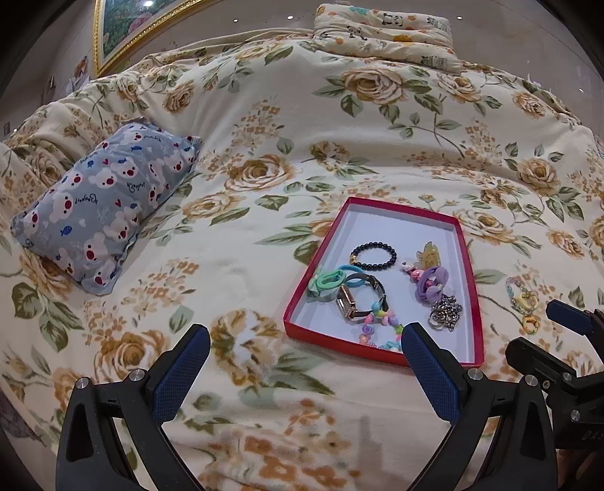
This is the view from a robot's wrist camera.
**Question:** Compute the depth of point (x=301, y=255) in camera coordinates. Measure in cm. Number only.
**Answer:** 33.8

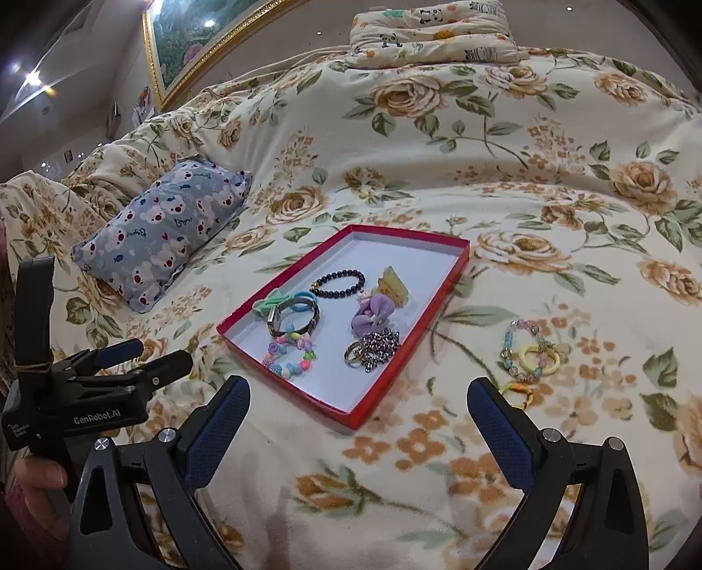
**Question:** Compute the depth of point (x=245, y=442) in camera coordinates. Measure in cm. Number only.
**Answer:** 19.3

